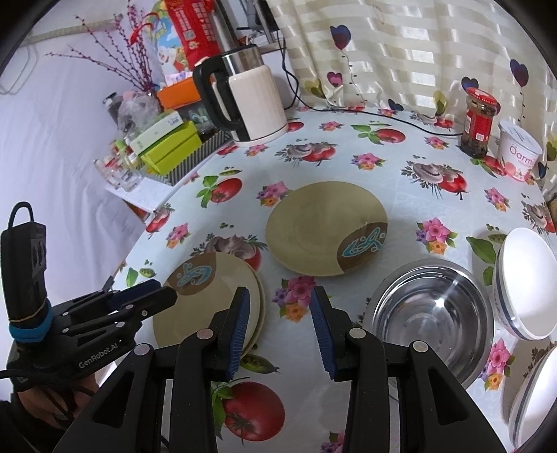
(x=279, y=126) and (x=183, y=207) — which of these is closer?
(x=183, y=207)

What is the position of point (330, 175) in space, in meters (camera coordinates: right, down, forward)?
(0.084, -0.097, 0.325)

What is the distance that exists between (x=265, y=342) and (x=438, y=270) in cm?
18.1

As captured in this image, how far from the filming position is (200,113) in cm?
55.7

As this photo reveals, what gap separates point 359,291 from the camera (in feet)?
0.671

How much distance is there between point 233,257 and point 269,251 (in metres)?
0.045

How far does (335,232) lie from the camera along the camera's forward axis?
0.816ft

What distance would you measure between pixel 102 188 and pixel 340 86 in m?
1.114

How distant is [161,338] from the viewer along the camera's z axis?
0.690 ft

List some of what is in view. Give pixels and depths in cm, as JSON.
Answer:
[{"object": "white kettle", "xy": [256, 105], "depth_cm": 39.5}, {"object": "floral tablecloth", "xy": [400, 174], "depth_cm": 28.5}]

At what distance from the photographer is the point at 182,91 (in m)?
0.473

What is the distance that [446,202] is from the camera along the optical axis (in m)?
0.231

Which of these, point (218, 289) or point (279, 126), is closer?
point (218, 289)

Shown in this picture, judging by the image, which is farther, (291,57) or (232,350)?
(291,57)

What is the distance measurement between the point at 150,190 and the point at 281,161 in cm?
38.3

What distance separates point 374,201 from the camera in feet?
0.809

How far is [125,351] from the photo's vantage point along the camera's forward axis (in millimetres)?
94

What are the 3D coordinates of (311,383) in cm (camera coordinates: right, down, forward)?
(3.1, 13.5, 16.3)
